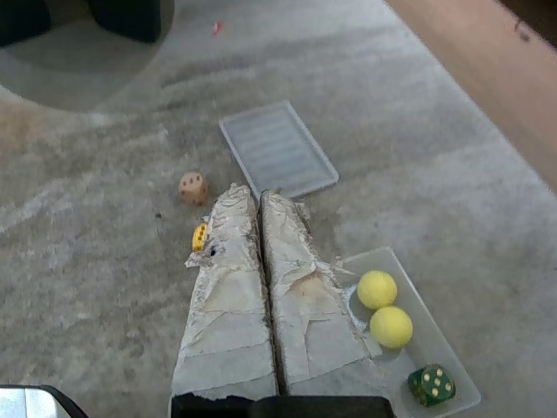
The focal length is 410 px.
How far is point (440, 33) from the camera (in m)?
1.15
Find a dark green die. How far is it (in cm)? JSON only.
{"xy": [431, 384], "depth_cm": 61.1}
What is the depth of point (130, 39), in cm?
121.3
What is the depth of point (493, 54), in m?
1.10
